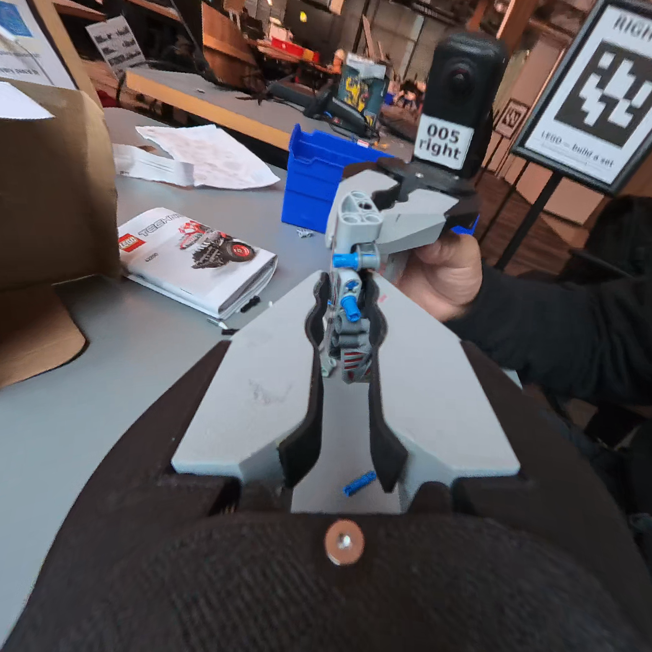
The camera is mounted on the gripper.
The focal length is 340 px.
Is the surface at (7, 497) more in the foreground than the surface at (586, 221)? Yes
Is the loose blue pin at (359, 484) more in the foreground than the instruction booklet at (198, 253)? Yes
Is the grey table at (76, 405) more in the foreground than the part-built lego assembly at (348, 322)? No
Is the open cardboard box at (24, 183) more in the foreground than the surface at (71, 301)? Yes
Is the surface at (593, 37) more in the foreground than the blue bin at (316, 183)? No
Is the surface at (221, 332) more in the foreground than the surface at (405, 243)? No
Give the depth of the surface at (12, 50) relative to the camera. Approximately 29.5 centimetres
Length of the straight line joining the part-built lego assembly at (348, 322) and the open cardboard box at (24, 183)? Approximately 23.7 centimetres
